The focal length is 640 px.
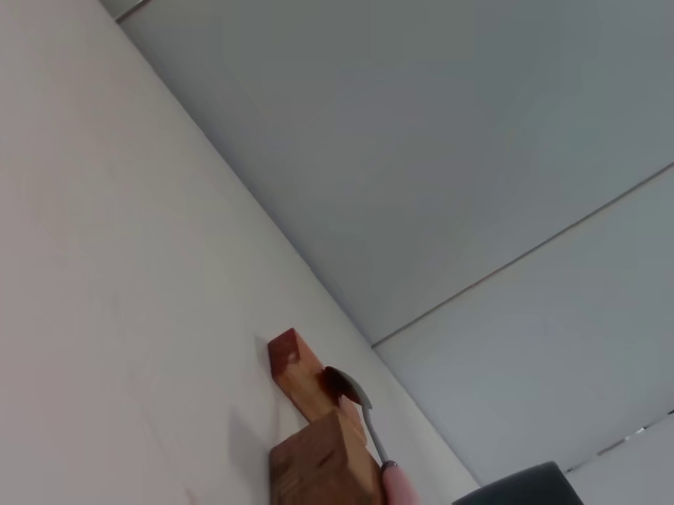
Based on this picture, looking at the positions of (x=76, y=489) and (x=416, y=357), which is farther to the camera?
(x=416, y=357)

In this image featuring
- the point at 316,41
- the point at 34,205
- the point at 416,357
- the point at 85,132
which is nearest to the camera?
the point at 34,205

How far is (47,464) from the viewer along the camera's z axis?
13.1 cm

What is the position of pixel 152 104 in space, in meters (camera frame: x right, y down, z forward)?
(-0.119, -0.101, 0.434)

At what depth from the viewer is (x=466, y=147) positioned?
589 millimetres

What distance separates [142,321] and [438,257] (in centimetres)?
46.9

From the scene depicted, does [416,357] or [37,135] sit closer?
[37,135]

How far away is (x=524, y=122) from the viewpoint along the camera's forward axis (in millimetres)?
585

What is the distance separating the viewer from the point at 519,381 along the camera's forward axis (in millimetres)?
762

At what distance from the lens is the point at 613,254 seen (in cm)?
68.0

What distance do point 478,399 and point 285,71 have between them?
0.451 m

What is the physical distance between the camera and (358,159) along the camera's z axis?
0.583 meters

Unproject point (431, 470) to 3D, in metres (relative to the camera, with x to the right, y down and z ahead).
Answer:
(0.088, 0.188, 0.561)

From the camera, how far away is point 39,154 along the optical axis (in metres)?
0.219

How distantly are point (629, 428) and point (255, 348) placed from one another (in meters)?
0.711

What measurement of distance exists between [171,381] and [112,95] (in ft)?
0.689

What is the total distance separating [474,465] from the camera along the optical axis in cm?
83.1

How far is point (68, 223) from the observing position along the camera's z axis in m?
0.206

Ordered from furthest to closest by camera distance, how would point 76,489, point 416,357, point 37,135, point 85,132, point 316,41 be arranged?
1. point 416,357
2. point 316,41
3. point 85,132
4. point 37,135
5. point 76,489

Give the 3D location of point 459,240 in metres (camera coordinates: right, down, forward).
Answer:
(0.129, -0.015, 0.641)

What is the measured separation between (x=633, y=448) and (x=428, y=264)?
433 mm

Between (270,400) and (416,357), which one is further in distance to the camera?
(416,357)

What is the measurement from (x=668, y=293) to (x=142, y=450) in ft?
2.306
